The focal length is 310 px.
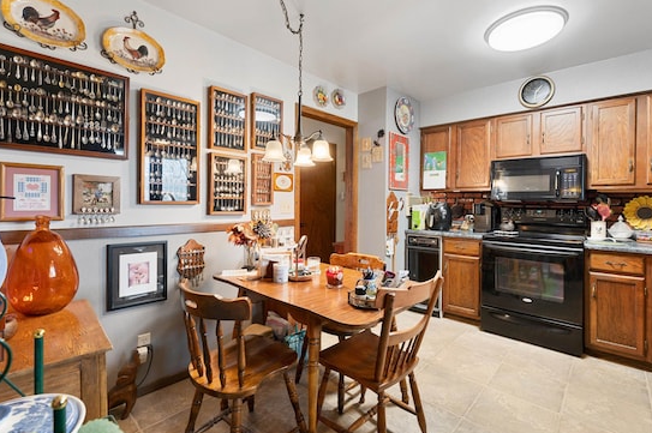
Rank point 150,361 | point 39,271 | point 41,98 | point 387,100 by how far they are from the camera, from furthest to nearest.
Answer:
point 387,100
point 150,361
point 41,98
point 39,271

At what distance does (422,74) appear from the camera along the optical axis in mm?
3012

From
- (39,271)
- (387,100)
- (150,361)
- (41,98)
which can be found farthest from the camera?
(387,100)

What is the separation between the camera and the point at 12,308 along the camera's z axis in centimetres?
154

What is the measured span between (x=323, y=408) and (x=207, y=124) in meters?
2.07

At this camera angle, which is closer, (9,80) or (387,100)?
(9,80)

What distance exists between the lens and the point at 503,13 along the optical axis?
1967mm

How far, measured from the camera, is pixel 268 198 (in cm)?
272

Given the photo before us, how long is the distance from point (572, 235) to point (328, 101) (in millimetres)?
2742

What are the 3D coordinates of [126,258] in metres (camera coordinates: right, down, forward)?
(-1.22, 0.25, 2.04)

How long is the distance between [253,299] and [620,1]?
10.5 feet

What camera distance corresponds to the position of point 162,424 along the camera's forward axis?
187 cm

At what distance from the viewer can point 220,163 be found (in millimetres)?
2413

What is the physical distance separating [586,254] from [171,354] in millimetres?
3296

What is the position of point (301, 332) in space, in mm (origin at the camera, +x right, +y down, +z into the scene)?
(-169, 863, 2387)

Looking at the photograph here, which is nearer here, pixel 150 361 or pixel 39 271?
pixel 39 271

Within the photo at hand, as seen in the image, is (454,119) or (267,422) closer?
(267,422)

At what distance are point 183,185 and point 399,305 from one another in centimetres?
168

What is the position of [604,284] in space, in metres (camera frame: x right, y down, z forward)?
(2.26, 0.55, 2.40)

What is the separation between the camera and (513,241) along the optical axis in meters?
2.81

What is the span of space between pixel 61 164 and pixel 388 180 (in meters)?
2.65

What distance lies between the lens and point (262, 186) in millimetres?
2686

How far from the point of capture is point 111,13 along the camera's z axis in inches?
76.2
